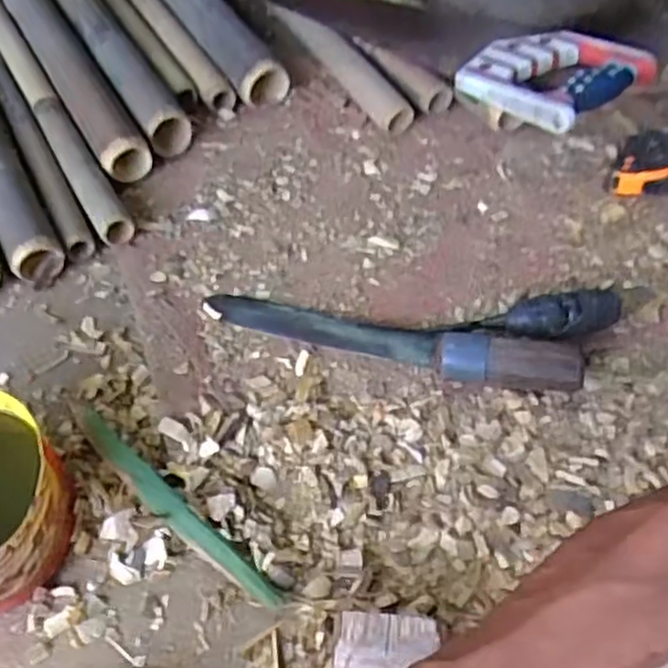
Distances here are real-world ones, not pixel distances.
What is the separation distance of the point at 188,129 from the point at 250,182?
9.5cm

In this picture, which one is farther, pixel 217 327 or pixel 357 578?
pixel 217 327

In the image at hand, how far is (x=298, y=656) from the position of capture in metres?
0.488

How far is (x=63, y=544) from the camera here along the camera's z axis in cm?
50.6

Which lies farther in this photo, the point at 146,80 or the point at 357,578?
the point at 146,80

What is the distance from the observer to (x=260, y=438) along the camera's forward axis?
56.5 cm

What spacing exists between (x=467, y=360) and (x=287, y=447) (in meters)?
0.158

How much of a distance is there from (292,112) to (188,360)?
322 mm

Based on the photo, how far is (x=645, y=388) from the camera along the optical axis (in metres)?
0.600

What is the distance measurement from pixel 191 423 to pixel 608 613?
344 millimetres

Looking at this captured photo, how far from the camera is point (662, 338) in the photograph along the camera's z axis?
624mm

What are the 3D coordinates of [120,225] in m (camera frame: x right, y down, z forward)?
(-0.201, -0.102, 0.659)

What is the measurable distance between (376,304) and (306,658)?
0.972 feet

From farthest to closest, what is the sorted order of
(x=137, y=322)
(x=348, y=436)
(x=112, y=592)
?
(x=137, y=322)
(x=348, y=436)
(x=112, y=592)

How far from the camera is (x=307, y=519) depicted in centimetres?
54.4

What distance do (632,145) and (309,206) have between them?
0.305m

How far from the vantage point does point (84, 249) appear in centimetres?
67.0

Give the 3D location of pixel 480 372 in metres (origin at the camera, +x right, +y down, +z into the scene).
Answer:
(0.116, 0.031, 0.583)

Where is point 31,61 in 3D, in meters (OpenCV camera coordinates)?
(-0.361, -0.325, 0.832)

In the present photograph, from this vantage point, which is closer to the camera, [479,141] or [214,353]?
[214,353]

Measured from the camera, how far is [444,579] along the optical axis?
0.522 metres

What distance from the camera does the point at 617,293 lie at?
0.642 m

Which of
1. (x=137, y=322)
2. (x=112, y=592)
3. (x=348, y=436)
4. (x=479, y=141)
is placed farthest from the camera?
(x=479, y=141)
